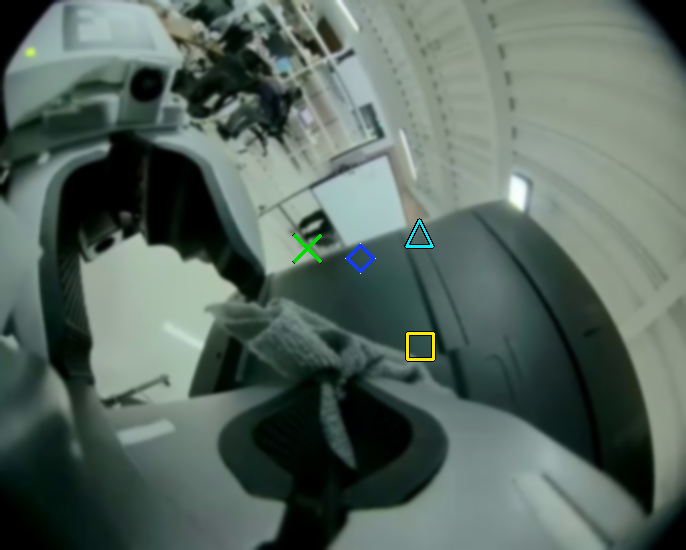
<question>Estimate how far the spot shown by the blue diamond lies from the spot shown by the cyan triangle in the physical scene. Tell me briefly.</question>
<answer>About 11.4 centimetres apart.</answer>
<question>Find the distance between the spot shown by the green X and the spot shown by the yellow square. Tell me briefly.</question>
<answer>The distance is about 323.0 centimetres.</answer>
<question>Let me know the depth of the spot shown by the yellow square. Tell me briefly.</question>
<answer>I'd say 18.2 centimetres.</answer>
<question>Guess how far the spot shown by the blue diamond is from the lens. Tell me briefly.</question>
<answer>Estimated at 32.3 centimetres.</answer>
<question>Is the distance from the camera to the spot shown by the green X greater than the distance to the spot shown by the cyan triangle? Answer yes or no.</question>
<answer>Yes.</answer>
